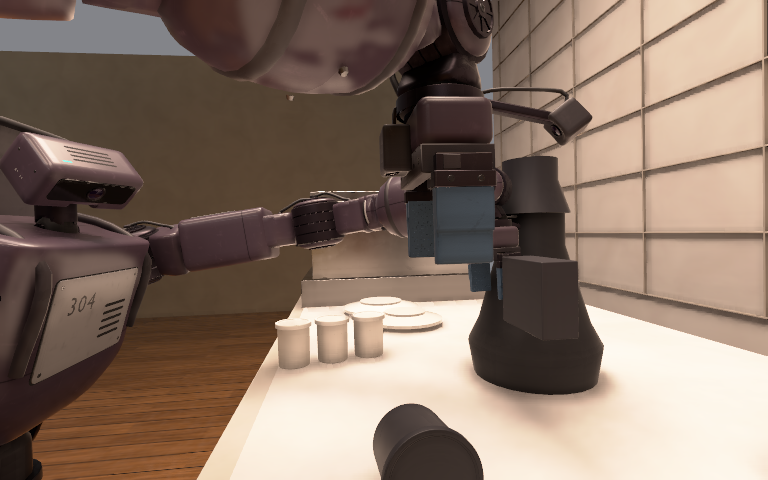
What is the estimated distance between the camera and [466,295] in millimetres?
1532

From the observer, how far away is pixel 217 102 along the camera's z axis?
6.106 meters

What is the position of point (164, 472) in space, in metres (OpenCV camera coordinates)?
(-1.143, 1.211, 2.052)

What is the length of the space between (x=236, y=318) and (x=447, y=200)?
6110mm

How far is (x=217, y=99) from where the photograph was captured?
20.032ft

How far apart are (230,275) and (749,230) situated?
603.8 centimetres

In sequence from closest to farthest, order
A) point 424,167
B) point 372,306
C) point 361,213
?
point 424,167 < point 361,213 < point 372,306

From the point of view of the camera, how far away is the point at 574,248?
9.011ft

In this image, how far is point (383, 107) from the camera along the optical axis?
6.418 metres

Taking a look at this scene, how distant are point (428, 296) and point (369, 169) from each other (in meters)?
5.097

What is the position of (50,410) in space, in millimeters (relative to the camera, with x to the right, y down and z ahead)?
(-473, 242, 559)

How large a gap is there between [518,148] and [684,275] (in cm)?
194.4

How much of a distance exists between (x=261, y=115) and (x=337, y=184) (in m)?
1.592

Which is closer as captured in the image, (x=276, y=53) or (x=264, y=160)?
(x=276, y=53)

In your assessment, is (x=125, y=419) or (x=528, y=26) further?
(x=528, y=26)

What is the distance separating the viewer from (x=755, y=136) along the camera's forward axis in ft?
5.079

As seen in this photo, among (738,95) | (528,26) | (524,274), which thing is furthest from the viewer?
(528,26)

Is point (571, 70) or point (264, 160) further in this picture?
point (264, 160)

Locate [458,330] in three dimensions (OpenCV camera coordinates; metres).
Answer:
(0.203, 0.246, 1.071)

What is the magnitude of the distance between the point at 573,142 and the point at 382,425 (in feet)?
9.164

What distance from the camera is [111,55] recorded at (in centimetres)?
591.3

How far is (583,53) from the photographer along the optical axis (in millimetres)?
2589

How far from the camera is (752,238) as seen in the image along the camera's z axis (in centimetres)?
157.0
